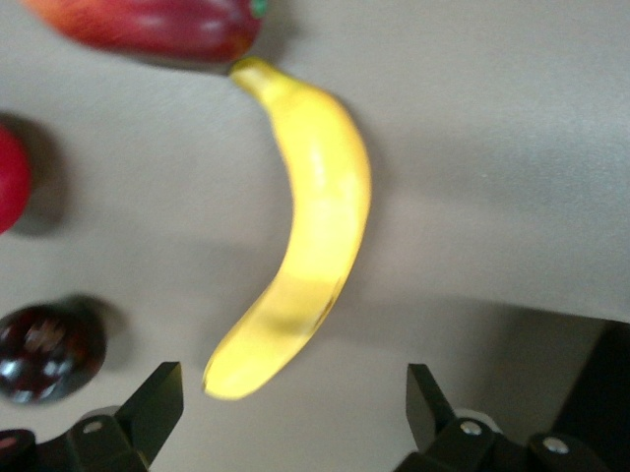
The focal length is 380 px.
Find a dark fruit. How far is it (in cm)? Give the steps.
Position in the image: (45, 352)
Edge pixels: (52, 306), (52, 401)
Size in pixels = 401 - 306 = 95 px
True size ≈ 5.4 cm
Distance = focal length * true size / size in pixels = 380 * 5.4 / 95 = 21.6 cm
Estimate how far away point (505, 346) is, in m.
0.225
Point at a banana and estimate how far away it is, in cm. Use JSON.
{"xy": [313, 221], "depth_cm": 18.0}
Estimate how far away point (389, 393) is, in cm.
24.4
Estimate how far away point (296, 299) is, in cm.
19.1
